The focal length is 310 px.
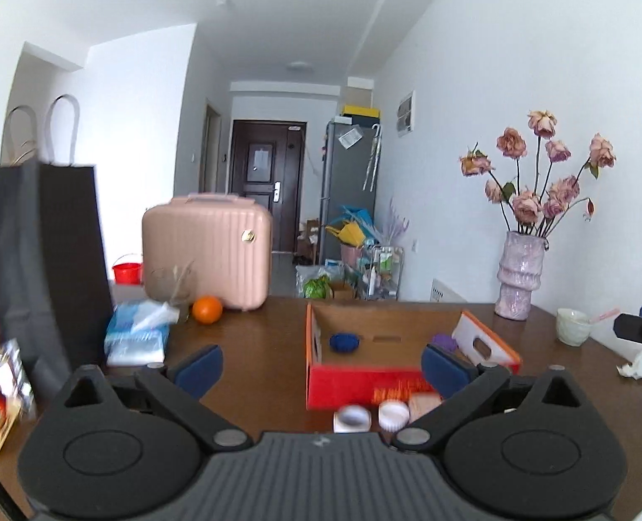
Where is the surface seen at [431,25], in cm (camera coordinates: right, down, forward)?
(78.5, -169.2, 166.5)

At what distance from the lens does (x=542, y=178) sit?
2.804ft

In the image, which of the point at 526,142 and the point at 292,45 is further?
the point at 292,45

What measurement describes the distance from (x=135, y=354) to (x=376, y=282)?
2.047 m

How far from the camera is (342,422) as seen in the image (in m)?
0.333

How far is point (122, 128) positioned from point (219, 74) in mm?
1678

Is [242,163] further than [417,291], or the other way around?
[242,163]

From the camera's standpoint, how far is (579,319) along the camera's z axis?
0.606 metres

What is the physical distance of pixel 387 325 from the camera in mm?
601

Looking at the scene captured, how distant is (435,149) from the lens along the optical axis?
179.8 cm

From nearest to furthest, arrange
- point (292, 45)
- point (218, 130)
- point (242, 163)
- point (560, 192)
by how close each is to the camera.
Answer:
point (560, 192)
point (292, 45)
point (218, 130)
point (242, 163)

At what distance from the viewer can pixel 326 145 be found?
319.2 centimetres

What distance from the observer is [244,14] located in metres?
2.145

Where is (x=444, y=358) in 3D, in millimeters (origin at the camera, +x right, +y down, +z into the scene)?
(50, 39, 115)

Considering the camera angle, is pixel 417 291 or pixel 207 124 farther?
pixel 207 124

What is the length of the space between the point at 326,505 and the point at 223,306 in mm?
682

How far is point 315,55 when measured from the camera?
3095 mm

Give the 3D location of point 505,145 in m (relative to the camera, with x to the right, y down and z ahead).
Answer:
(0.414, -0.262, 0.584)

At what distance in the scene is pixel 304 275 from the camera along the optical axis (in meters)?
3.019

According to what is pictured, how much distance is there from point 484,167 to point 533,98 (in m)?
0.659

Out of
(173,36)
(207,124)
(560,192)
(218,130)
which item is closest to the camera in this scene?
(560,192)

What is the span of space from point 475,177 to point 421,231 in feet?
2.332

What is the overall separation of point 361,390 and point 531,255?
624 mm
